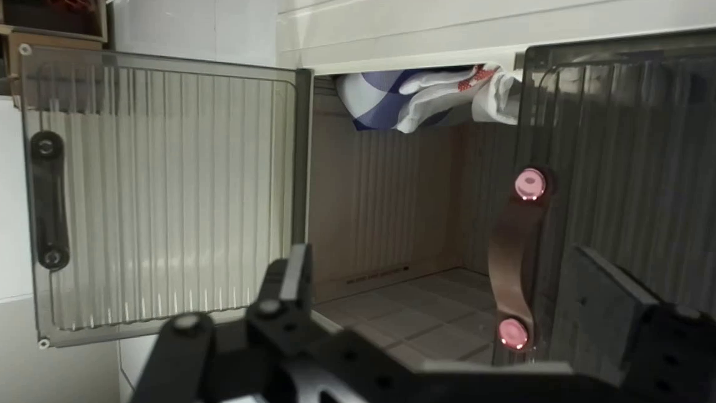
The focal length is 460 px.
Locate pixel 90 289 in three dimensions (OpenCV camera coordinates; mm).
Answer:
(-194, 64, 329)

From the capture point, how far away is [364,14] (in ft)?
0.943

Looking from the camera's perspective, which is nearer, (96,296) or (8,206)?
(96,296)

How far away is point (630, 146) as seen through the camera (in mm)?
215

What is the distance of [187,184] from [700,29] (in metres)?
0.320

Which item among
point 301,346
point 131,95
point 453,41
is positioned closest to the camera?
point 301,346

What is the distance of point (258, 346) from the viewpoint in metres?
0.109

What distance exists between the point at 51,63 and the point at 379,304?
351 millimetres

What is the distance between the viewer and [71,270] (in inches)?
12.64

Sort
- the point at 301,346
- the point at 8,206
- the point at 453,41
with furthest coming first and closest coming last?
the point at 8,206 > the point at 453,41 > the point at 301,346

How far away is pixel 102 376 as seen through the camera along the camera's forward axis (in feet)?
6.863

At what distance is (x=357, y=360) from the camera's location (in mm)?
89

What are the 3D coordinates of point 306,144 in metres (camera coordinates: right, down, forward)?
(-0.044, -0.048, 0.385)

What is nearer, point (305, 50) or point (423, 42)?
point (423, 42)

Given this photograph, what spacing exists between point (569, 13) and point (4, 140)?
2.137 m

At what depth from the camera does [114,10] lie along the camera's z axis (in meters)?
1.840

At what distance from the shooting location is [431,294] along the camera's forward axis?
51.1 cm

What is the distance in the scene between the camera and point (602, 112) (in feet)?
0.711

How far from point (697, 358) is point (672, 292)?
0.150 metres

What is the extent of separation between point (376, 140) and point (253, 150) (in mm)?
155

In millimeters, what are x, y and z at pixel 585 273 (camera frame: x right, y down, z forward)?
(73, 23, 149)

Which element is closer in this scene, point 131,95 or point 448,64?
point 448,64

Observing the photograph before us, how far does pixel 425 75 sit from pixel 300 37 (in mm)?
99
